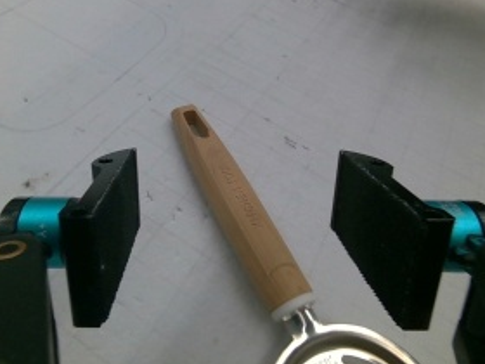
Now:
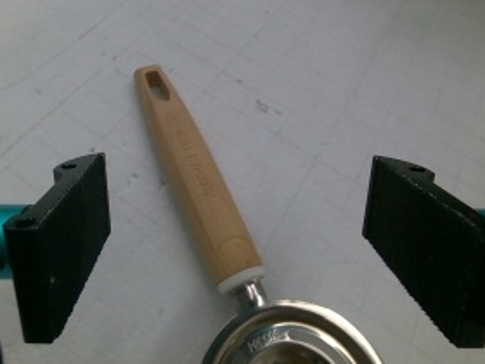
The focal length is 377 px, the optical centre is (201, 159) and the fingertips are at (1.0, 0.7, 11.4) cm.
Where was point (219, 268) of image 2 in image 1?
[273, 295]
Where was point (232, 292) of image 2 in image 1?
[287, 318]
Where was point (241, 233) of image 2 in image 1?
[289, 260]
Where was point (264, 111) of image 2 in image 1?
[292, 147]
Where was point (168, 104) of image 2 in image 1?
[208, 141]
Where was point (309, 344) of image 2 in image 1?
out of view
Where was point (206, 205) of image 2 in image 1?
[255, 234]
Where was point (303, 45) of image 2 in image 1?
[321, 86]
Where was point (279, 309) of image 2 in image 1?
[334, 334]
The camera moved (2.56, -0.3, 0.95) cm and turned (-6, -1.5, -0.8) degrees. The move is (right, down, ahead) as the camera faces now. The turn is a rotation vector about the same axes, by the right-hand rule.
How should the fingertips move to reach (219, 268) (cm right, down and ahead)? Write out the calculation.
Match in image 1: (273, 295)
Lens distortion: small
Without the rotation = (273, 295) rotated by (6, 1.5, 0.8) degrees = (279, 253)
Parallax in x = 279 - 219 = 60 px
Pixels from centre = 279 - 201 = 78 px
Depth = (focal length * move right - pixels from centre * move ahead) / parallax = (377 * 2.56 - 78 * 0.95) / 60 = (965.12 - 74.1) / 60 = 891.02 / 60 = 14.9 cm
Right of the camera = (x - centre x) * depth / focal length = (219 - 201) * 14.9 / 377 = 0.7 cm
Down from the camera = (y - centre y) * depth / focal length = (268 - 159) * 14.9 / 377 = 4.3 cm
Offset = (right, down, depth) - fingertips = (0.7, 4.3, 14.9) - (1.0, 0.7, 11.4) = (-0.3, 3.6, 3.5) cm
Between the fingers? no
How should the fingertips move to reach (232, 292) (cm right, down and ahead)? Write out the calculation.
Match in image 1: (287, 318)
Lens distortion: small
Without the rotation = (287, 318) rotated by (6, 1.5, 0.8) degrees = (292, 275)
Parallax in x = 292 - 232 = 60 px
Pixels from centre = 292 - 201 = 91 px
Depth = (focal length * move right - pixels from centre * move ahead) / parallax = (377 * 2.56 - 91 * 0.95) / 60 = (965.12 - 86.45) / 60 = 878.67 / 60 = 14.6 cm
Right of the camera = (x - centre x) * depth / focal length = (232 - 201) * 14.6 / 377 = 1.2 cm
Down from the camera = (y - centre y) * depth / focal length = (292 - 159) * 14.6 / 377 = 5.2 cm
Offset = (right, down, depth) - fingertips = (1.2, 5.2, 14.6) - (1.0, 0.7, 11.4) = (0.2, 4.5, 3.2) cm
Between the fingers? no
